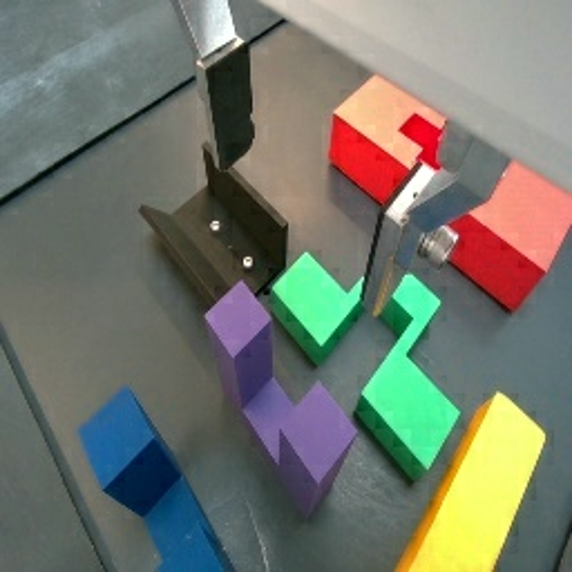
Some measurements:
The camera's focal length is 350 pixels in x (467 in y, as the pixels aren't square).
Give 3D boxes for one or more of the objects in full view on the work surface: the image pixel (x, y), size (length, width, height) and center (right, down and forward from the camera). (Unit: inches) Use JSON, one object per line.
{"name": "blue block", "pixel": [130, 461], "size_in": [1.3, 1.3, 4.0], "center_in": [-3.5, 3.5, 8.7]}
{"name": "purple block", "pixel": [316, 439], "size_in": [1.3, 1.3, 3.9], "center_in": [0.6, 3.4, 8.9]}
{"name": "purple block", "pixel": [240, 331], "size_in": [1.3, 1.3, 3.9], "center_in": [-1.2, 1.8, 10.0]}
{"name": "green block", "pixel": [398, 405], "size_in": [4.5, 2.7, 1.2], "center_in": [4.1, 2.2, 11.5]}
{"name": "green block", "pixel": [316, 311], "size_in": [2.5, 2.4, 1.2], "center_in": [1.1, 0.6, 12.5]}

